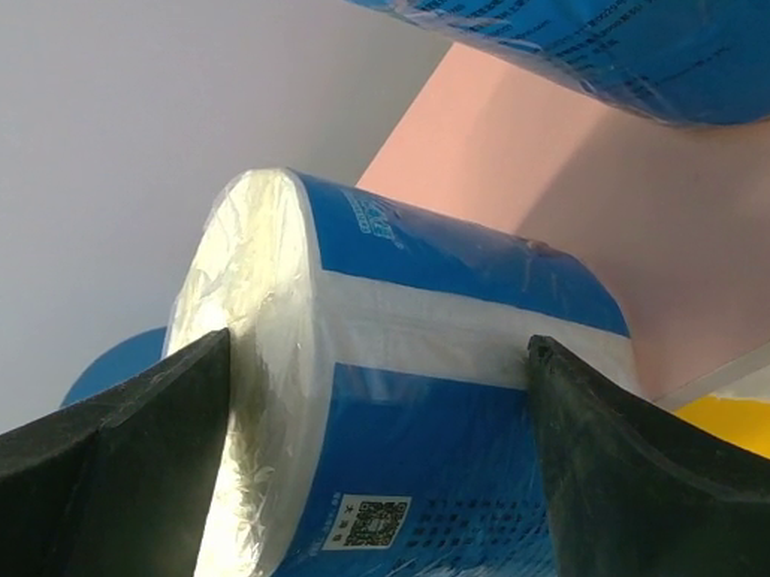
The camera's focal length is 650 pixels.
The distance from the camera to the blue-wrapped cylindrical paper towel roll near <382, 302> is 13.2 cm.
